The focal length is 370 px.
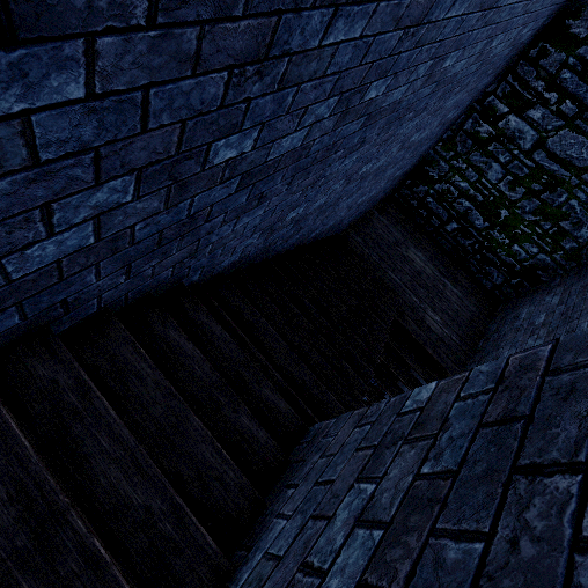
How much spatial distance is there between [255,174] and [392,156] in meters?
4.03

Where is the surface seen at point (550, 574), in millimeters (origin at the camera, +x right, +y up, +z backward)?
(458, -501, -746)

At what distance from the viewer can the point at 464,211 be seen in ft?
30.1

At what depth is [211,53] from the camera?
3.91 feet

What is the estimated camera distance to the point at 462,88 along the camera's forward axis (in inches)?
211

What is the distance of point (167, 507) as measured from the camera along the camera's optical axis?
1.77 meters

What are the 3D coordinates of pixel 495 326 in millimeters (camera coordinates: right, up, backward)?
(4619, -712, -8995)

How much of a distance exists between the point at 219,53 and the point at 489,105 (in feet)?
27.3

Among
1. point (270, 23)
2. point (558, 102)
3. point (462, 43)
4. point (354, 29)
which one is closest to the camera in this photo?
point (270, 23)

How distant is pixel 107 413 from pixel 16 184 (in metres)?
1.21

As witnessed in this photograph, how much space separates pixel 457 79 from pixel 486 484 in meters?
5.00

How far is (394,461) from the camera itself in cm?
151

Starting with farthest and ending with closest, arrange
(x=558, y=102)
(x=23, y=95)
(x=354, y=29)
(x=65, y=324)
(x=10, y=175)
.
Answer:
(x=558, y=102) > (x=65, y=324) > (x=354, y=29) > (x=10, y=175) > (x=23, y=95)

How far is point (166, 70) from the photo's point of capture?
3.62 ft

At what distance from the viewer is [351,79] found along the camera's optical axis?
2.22 m

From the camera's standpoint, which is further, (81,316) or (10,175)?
(81,316)

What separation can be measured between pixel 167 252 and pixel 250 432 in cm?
128

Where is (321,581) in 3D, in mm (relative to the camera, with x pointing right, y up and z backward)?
(78, -890, -1238)

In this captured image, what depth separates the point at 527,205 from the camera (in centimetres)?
829

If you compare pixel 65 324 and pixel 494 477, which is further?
pixel 65 324

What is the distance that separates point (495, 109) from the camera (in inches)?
300

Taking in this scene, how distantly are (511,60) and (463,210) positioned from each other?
3.27 meters
